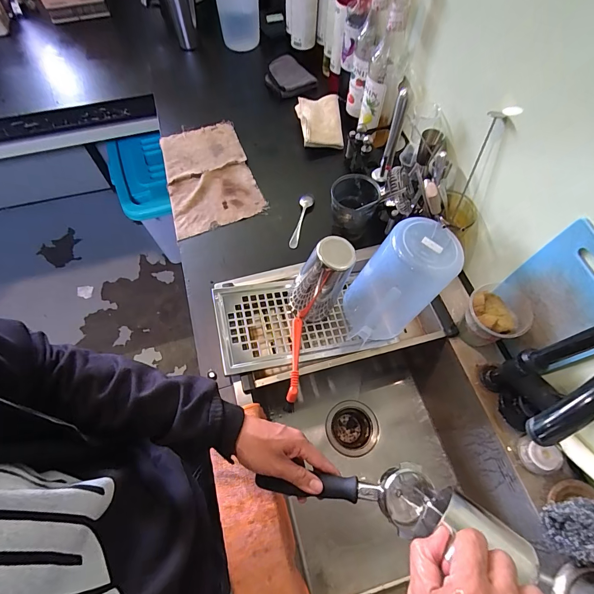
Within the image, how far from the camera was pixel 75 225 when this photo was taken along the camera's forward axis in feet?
5.684

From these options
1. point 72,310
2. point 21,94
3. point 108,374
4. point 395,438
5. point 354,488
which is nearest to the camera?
point 108,374

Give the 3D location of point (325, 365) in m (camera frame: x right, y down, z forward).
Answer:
(0.047, 0.114, 0.564)

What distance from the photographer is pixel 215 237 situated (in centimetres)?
69.1

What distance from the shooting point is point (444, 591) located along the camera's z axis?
0.243m

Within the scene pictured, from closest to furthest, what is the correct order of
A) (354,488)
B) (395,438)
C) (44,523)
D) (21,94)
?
(44,523), (354,488), (395,438), (21,94)

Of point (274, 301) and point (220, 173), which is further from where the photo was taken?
point (220, 173)

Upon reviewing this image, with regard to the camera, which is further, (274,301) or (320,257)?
(274,301)

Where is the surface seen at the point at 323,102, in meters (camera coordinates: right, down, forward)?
(0.066, -0.479, 0.831)

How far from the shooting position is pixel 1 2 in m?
0.911

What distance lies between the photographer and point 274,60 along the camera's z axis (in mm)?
916

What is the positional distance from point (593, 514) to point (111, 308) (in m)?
1.705

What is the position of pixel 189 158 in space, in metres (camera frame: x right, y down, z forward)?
(-0.246, -0.316, 0.771)

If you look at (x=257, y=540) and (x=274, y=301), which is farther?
(x=274, y=301)

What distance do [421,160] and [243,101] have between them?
53.8 cm

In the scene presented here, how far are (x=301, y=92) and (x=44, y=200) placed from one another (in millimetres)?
1550

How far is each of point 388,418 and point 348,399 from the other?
0.097 meters

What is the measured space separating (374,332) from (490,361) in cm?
19.8

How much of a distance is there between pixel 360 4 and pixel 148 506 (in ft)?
3.152

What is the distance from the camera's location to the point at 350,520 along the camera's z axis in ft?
2.068

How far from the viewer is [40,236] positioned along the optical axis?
5.617 ft

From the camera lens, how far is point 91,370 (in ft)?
1.229

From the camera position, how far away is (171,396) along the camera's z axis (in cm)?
39.4
